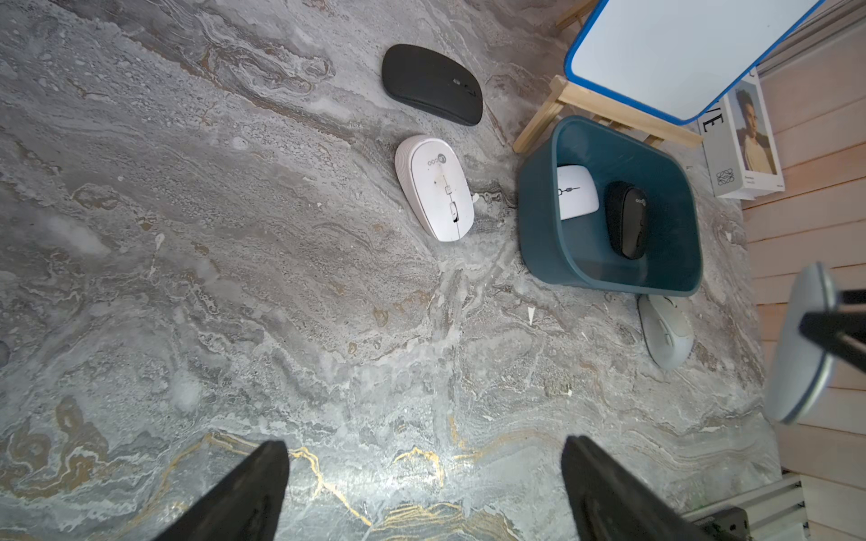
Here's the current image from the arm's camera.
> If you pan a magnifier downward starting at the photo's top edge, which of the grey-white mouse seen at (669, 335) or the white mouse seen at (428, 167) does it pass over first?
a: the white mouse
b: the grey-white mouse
a
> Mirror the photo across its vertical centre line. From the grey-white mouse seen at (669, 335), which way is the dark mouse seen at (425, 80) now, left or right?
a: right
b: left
a
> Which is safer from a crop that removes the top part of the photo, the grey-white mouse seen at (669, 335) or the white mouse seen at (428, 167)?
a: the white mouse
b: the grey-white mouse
b
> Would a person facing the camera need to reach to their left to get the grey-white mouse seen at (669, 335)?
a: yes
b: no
a
